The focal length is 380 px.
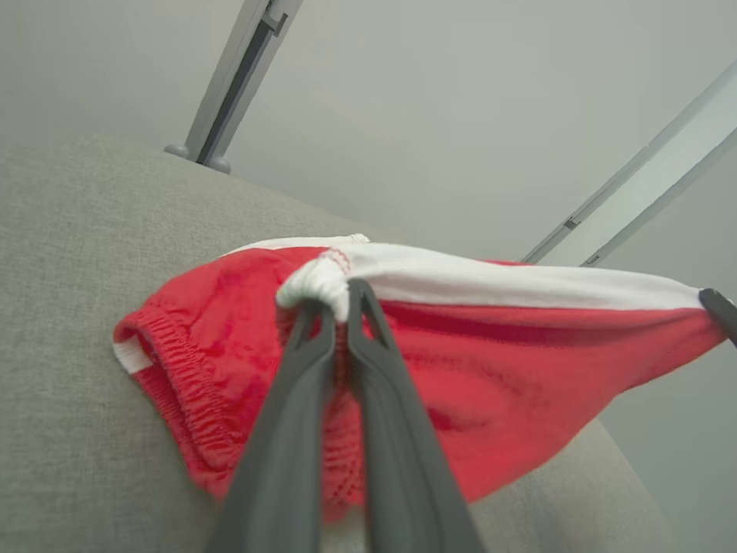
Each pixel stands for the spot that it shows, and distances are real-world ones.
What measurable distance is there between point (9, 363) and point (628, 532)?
0.48 meters

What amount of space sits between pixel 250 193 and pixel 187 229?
0.420 ft

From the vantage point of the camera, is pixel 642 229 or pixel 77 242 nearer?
pixel 77 242

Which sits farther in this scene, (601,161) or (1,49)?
(601,161)

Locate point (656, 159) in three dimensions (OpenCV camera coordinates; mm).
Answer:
(786, -318, 1034)

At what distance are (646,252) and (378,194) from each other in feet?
2.64

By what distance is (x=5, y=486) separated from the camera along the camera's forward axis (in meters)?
0.12

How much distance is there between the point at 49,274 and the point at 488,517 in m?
0.31

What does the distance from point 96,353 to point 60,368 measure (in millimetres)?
16

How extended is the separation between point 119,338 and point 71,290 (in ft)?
0.13

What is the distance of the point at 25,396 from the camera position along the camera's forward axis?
0.14 metres

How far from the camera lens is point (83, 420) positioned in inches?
6.04

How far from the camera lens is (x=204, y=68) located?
0.55m

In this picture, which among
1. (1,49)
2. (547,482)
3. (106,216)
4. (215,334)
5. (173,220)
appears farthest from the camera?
(1,49)

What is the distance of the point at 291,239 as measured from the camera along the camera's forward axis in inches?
12.98

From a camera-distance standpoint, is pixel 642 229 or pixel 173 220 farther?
pixel 642 229

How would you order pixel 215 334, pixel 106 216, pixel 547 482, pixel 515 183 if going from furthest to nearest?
pixel 515 183 → pixel 547 482 → pixel 106 216 → pixel 215 334

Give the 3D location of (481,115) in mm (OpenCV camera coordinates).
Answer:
(238, -341, 797)

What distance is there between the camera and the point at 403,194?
2.888 feet

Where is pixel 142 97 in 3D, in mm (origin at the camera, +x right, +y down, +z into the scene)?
(-344, -271, 543)

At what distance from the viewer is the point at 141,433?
0.16 meters

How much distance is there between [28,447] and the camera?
13.6cm

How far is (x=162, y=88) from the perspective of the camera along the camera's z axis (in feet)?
1.79
